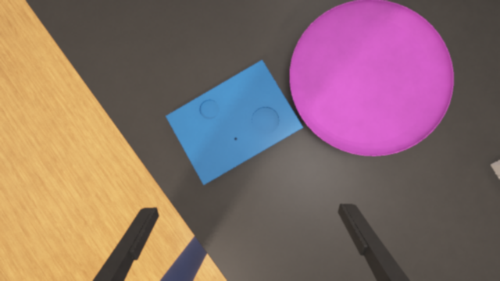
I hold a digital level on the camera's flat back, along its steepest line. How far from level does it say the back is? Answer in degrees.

4

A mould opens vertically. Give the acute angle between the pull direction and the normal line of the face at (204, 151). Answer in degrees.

0

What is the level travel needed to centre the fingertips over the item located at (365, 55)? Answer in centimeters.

23

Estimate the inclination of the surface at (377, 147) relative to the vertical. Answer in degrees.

67

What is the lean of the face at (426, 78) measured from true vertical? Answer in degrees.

90

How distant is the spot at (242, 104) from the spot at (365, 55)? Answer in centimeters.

22

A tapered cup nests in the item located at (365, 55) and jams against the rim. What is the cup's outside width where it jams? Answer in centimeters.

25

